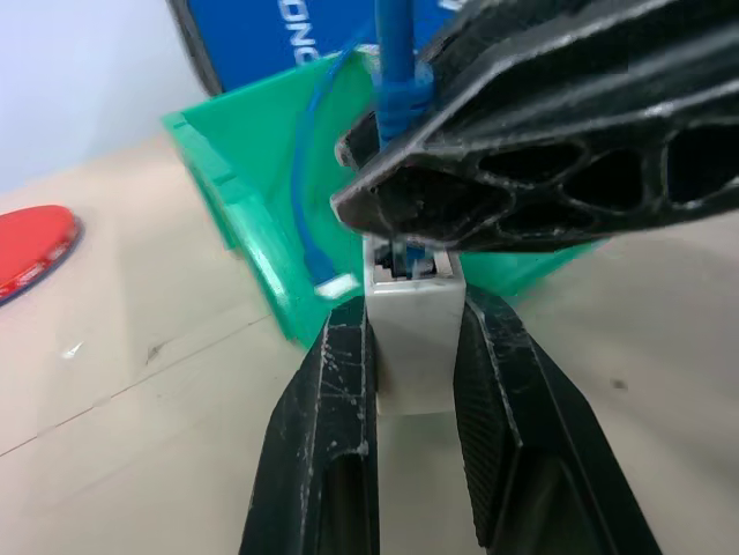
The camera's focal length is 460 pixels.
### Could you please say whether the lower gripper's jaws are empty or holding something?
The lower gripper's jaws are holding a small white block.

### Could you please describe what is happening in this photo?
Two black grippers are working above a pale tabletop, one holding a small white block from below and the other holding a blue cable at the block's top opening. Behind them is a green tray with a blue cable in it that ends in a clear plug. A flat, round red object sits at the left, and a blue surface with white lettering is at the top.

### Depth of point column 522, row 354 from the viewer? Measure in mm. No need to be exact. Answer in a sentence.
Its depth is about 67mm.

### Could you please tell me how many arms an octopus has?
Eight arms.

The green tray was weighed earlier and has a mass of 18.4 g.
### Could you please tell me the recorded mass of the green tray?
The recorded mass of the green tray is 18.4 g.

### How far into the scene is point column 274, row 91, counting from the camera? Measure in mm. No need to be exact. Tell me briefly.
Maybe 226mm.

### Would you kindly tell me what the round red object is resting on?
The round red object is resting on the pale tabletop.

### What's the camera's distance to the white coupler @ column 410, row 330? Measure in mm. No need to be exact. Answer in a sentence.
I'd say 81mm.

